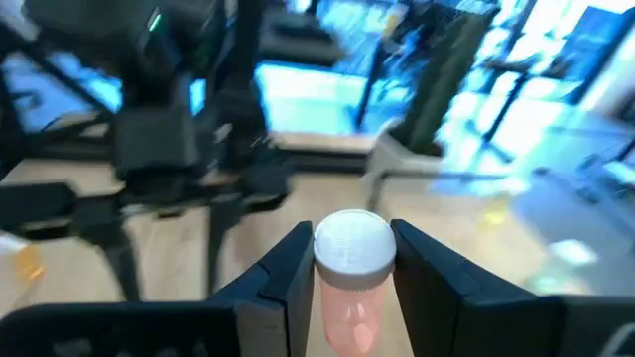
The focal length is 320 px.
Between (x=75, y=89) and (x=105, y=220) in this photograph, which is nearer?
(x=105, y=220)

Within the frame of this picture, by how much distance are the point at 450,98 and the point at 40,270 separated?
596 millimetres

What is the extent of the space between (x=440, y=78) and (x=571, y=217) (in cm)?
255.3

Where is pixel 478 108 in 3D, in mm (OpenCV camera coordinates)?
(1832, -832, 3795)

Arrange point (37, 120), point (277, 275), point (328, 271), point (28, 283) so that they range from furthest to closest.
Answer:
1. point (37, 120)
2. point (28, 283)
3. point (328, 271)
4. point (277, 275)

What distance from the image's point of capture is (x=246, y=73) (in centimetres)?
53.5

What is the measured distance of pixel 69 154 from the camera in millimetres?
549

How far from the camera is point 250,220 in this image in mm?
530

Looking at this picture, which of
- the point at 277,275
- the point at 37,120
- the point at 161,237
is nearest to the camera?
the point at 277,275

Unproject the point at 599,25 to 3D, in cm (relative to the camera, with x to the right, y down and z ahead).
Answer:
(321.1, -179.0, 371.7)

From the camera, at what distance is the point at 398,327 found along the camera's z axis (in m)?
0.428

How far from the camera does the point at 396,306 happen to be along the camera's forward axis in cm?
45.3

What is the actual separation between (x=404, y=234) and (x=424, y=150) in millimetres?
496

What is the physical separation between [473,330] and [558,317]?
0.020 metres

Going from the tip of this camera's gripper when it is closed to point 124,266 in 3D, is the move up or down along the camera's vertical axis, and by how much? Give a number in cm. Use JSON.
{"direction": "down", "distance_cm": 4.7}

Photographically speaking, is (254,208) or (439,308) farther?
(254,208)

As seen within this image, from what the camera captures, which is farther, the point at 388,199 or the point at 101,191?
the point at 101,191

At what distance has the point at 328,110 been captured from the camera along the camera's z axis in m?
3.055

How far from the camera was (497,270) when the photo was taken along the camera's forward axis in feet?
1.132

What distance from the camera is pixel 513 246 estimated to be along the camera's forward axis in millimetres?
382

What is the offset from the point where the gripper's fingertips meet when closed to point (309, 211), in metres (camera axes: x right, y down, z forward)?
(-0.037, 0.040, 0.468)

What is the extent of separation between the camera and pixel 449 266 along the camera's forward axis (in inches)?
2.84

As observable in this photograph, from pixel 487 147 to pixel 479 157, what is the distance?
292mm

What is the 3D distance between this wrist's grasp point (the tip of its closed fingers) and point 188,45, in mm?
170

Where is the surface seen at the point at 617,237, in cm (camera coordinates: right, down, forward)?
(209.6, 42.0, 227.5)

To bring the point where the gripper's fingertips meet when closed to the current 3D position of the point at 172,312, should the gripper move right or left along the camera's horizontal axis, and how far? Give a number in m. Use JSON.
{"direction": "left", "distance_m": 0.027}

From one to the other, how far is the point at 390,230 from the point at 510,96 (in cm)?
338.3
